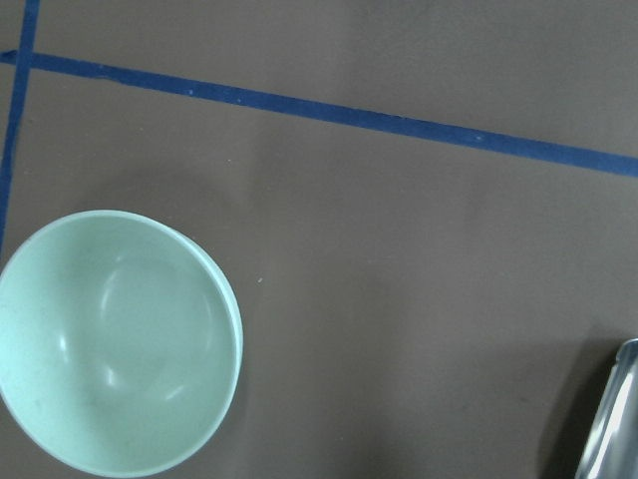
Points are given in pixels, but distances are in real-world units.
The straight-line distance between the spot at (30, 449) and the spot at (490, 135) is 34.6 centimeters.
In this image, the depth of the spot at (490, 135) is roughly 25.4 centimeters.
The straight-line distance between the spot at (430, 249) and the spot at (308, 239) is 7.0 centimeters.
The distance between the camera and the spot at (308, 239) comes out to 27.0 centimeters.
